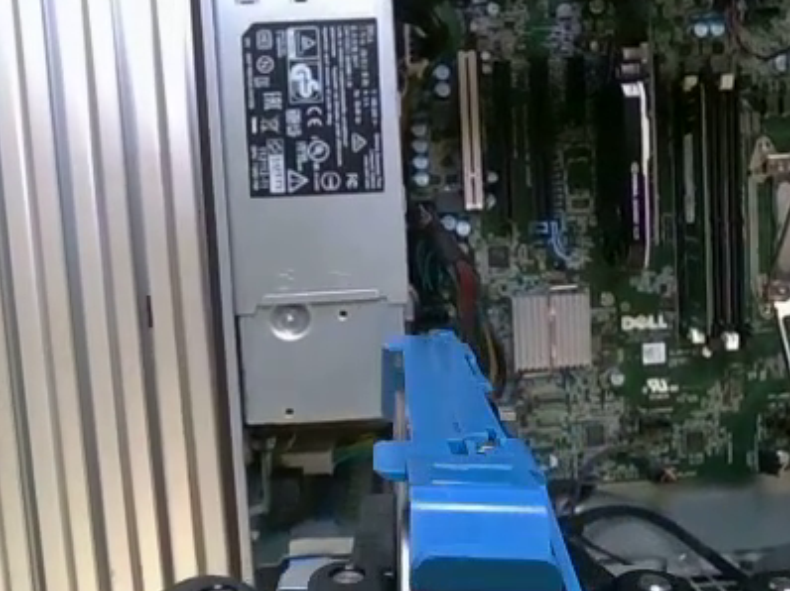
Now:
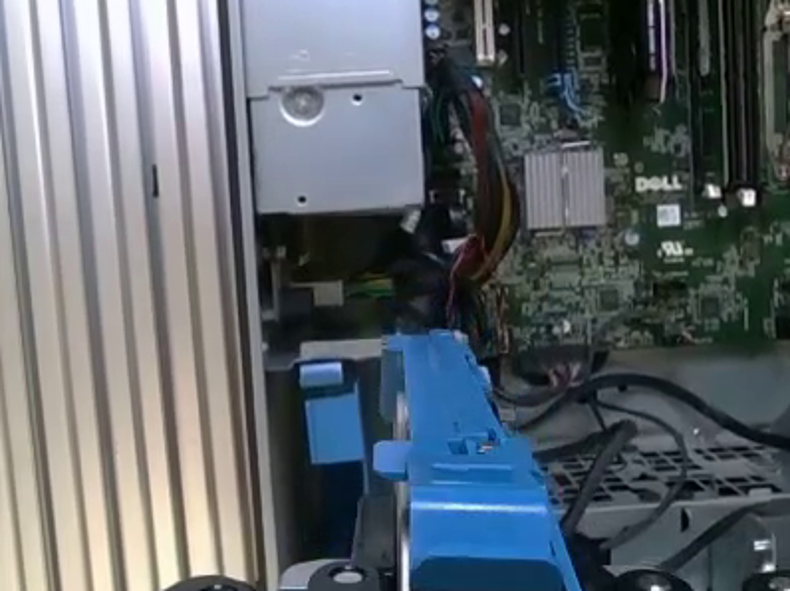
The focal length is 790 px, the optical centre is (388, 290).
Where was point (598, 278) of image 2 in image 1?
[585, 414]
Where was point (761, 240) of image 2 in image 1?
[745, 377]
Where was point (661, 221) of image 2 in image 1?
[647, 359]
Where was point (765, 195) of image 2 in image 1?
[748, 337]
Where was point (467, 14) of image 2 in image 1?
[456, 160]
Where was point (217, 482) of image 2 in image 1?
out of view
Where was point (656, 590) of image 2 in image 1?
on the gripper
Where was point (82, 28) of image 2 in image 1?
[76, 163]
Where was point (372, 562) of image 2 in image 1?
on the gripper
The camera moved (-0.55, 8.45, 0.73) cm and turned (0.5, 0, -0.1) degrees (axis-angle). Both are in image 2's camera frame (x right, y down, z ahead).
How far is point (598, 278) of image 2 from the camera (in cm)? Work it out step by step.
In image 1: (585, 414)
Lens distortion: small
With the camera's turn undone = (585, 414) rotated by (-0.5, 0, 0.1) degrees = (585, 421)
Disparity in y = 421 - 278 = 143 px
Pixels from centre = 421 - 290 = 131 px
Depth = (focal length × move down - pixels from centre × move ahead) / disparity = (790 × 8.45 - 131 × 0.73) / 143 = (6675.5 - 95.63) / 143 = 6579.87 / 143 = 46.0 cm
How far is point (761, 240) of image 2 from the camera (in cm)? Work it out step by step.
In image 1: (745, 377)
Lens distortion: small
With the camera's turn undone = (745, 377) rotated by (-0.5, 0, 0.1) degrees = (745, 385)
Disparity in y = 385 - 240 = 145 px
Pixels from centre = 385 - 290 = 95 px
Depth = (focal length × move down - pixels from centre × move ahead) / disparity = (790 × 8.45 - 95 × 0.73) / 145 = (6675.5 - 69.35) / 145 = 6606.15 / 145 = 45.6 cm
